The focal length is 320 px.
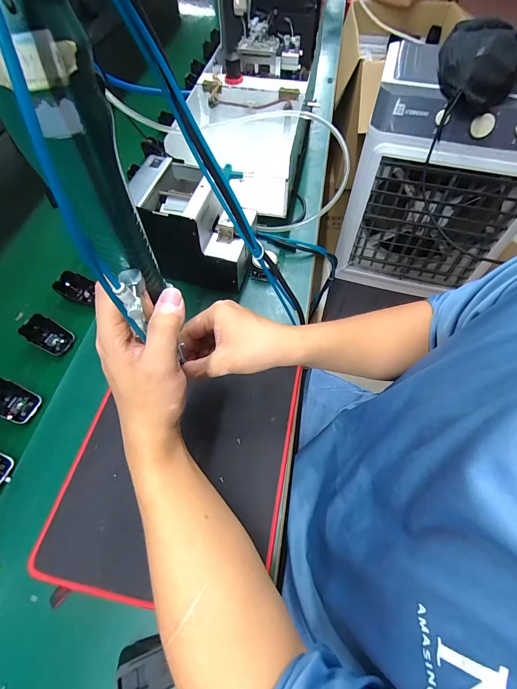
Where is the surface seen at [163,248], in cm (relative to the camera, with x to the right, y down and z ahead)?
(-14.4, -14.6, 48.7)

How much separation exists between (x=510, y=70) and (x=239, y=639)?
89.2 centimetres

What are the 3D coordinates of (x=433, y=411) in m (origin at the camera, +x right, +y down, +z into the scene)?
(0.146, 0.056, 0.268)

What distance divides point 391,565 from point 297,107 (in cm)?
71.2

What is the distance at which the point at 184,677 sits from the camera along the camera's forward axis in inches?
8.53

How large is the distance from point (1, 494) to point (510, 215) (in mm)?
1068

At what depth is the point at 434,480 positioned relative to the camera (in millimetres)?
239

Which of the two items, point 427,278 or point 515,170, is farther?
point 427,278

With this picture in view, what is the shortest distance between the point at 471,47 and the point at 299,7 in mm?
331

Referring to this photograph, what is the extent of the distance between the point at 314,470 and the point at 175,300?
33.2cm

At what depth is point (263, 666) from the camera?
22.6 centimetres

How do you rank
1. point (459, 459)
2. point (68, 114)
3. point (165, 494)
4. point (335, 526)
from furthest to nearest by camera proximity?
1. point (335, 526)
2. point (165, 494)
3. point (459, 459)
4. point (68, 114)

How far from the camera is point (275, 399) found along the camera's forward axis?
1.509 feet

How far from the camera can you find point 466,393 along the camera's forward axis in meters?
0.240

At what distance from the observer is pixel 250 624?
0.766 ft

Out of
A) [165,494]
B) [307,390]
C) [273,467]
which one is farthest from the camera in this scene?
[307,390]

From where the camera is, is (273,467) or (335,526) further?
(273,467)

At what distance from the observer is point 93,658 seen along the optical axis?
0.327 metres

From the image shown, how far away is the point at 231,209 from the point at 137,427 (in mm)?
210

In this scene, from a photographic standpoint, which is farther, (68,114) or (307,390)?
(307,390)

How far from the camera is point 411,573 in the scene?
225 mm

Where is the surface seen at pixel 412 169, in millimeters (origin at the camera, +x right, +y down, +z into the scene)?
(343, -389, 715)

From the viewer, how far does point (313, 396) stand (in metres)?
0.588
